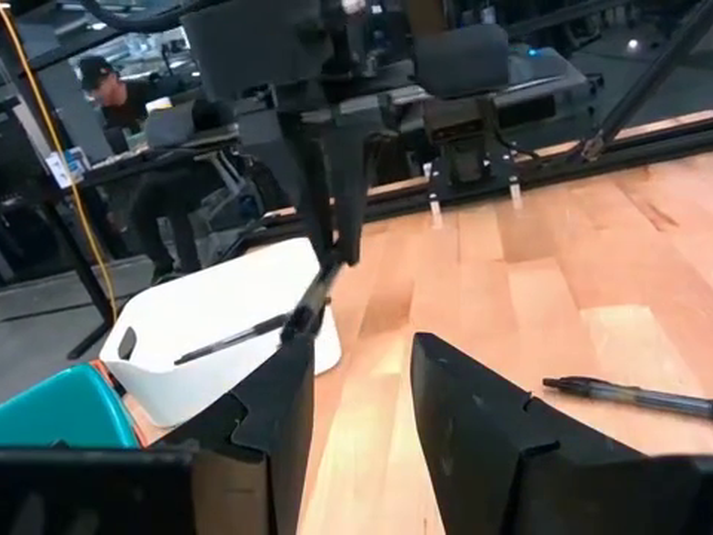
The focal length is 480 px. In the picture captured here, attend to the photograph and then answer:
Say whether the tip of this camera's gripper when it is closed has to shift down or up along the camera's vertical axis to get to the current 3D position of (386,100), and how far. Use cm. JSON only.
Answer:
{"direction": "up", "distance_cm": 9.9}

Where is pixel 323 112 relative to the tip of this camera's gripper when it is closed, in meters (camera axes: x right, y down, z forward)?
(-0.019, -0.095, 0.121)

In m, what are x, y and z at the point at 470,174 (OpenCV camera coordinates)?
(0.156, -0.129, 0.682)

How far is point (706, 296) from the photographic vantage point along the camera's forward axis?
375 millimetres

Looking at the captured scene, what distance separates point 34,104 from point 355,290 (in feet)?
7.472

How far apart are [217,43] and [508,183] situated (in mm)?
548

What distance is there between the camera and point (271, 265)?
1.617 feet

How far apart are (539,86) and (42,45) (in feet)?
11.704

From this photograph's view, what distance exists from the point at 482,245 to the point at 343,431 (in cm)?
29.4

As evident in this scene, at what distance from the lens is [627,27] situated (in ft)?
11.124

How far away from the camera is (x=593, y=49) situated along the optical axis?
346.2 centimetres

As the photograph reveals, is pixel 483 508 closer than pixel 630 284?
Yes

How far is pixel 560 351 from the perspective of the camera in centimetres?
36.2

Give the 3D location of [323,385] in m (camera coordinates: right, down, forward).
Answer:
(-0.028, 0.098, 0.399)

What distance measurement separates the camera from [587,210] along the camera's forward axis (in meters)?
0.563

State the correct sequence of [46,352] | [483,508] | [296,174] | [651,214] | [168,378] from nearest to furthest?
[483,508] → [296,174] → [168,378] → [651,214] → [46,352]

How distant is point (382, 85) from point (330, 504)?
24.0cm

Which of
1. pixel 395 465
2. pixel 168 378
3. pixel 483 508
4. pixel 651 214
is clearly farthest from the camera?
pixel 651 214

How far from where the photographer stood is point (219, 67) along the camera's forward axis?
7.31 inches

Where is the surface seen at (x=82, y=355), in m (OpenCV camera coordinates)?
(-1.577, 0.508, 2.641)

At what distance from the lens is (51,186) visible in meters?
2.162

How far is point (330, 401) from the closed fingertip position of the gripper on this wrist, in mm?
283

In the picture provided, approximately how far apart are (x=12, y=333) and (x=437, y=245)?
3774mm

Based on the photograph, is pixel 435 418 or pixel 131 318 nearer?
pixel 435 418

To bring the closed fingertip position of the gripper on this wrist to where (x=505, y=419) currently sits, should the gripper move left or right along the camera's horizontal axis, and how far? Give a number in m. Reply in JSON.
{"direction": "right", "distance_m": 0.018}

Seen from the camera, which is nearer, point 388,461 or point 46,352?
point 388,461

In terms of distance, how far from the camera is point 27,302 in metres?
3.670
